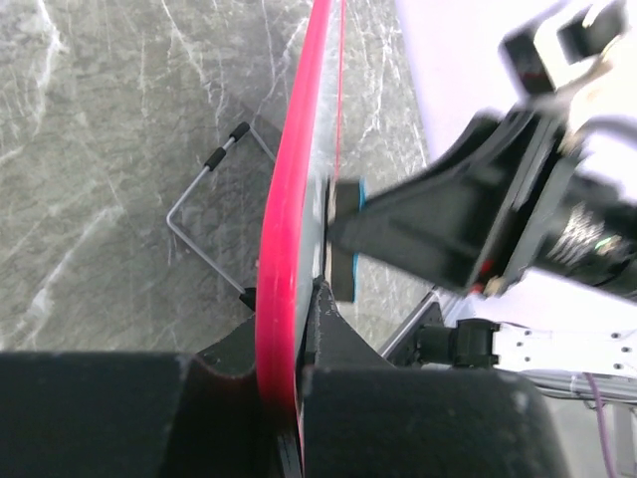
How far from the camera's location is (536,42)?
0.681 ft

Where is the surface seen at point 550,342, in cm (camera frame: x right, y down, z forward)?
(31.0, 13.3, 51.2)

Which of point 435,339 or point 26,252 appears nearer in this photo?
point 26,252

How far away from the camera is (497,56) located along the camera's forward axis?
2.342 feet

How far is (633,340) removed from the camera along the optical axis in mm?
450

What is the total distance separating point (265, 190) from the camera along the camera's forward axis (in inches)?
17.45

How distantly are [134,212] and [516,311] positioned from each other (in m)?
0.832

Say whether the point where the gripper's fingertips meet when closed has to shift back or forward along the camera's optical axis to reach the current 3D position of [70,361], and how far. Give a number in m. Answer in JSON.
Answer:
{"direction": "back", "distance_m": 0.115}

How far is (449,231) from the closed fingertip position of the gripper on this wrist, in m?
0.094

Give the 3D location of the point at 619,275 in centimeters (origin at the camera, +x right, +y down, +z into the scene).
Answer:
(16.4, 1.8, 20.9)

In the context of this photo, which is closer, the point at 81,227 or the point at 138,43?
the point at 81,227

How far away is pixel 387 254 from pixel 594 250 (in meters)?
0.109

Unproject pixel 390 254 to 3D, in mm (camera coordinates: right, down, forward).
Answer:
(39, 7, 209)

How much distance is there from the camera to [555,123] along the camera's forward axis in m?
0.179

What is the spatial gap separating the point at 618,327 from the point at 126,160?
90.3cm

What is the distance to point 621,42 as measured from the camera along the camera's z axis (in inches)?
7.51

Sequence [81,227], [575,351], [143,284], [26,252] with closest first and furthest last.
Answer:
[26,252]
[81,227]
[143,284]
[575,351]

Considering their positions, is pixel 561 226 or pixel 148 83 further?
pixel 148 83

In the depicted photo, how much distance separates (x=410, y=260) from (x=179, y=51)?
311 millimetres

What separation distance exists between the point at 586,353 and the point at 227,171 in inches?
18.98

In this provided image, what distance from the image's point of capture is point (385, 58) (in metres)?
0.687

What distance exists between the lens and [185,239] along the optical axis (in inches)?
14.20

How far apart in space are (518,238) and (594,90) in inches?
3.23

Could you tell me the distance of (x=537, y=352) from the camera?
521 mm

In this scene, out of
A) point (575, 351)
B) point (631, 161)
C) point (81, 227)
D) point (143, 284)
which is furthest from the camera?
point (631, 161)

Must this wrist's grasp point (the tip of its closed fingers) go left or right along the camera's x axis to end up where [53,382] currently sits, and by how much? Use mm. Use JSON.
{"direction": "left", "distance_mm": 17}

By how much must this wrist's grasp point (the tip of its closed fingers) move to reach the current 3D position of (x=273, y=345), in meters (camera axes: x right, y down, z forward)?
(-0.001, -0.001, -0.085)
